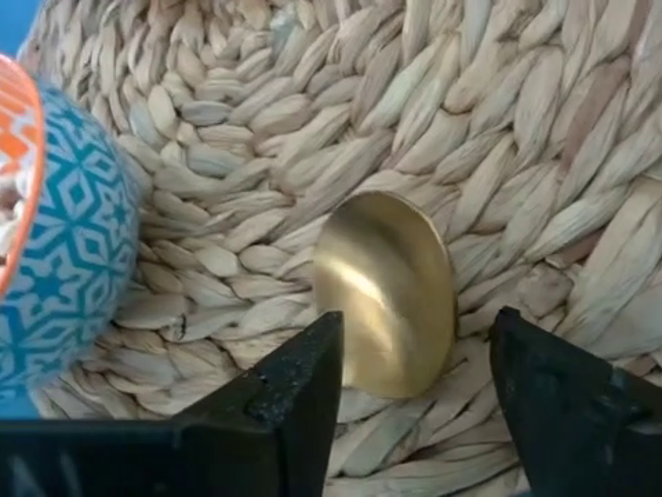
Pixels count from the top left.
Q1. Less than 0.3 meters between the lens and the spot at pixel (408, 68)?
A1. yep

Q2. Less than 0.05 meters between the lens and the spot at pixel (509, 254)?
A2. nope

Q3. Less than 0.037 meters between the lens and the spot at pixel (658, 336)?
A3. nope

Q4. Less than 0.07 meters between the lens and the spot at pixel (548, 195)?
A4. nope

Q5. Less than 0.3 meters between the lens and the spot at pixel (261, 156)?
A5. yep

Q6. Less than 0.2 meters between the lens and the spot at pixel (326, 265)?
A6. yep

